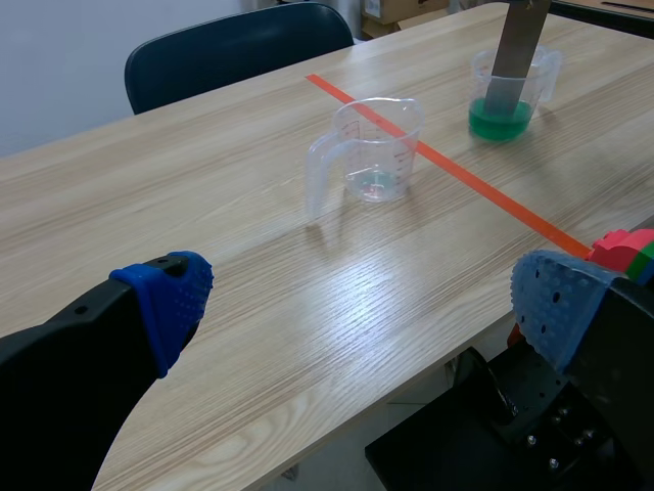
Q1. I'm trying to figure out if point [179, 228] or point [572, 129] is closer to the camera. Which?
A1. Point [179, 228].

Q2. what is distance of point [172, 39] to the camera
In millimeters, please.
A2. 675 mm.

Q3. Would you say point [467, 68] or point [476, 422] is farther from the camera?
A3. Point [467, 68].

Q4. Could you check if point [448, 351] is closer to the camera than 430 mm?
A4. Yes.

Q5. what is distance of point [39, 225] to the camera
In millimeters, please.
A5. 467 mm.

